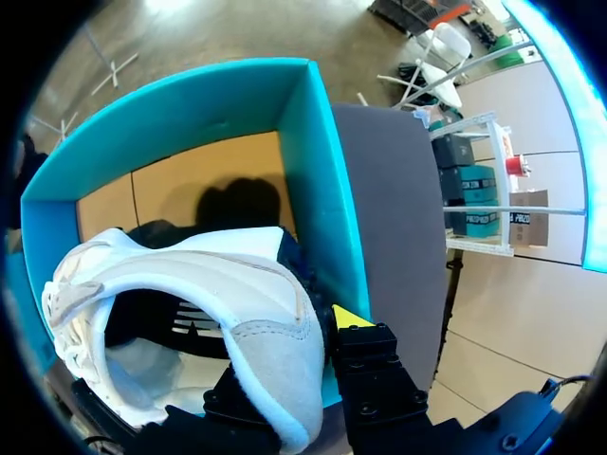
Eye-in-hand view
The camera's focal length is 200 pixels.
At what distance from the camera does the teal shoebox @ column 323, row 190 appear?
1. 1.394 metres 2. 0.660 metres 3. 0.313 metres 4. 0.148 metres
4.
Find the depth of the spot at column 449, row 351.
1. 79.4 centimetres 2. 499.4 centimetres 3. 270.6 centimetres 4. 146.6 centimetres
4.
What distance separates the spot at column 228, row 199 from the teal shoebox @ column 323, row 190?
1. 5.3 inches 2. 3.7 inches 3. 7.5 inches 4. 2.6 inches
1.
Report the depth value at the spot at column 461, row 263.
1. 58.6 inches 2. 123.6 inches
1.
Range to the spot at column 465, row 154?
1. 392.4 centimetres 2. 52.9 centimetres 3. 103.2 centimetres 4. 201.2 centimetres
3.
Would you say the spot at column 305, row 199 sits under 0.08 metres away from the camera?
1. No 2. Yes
1.
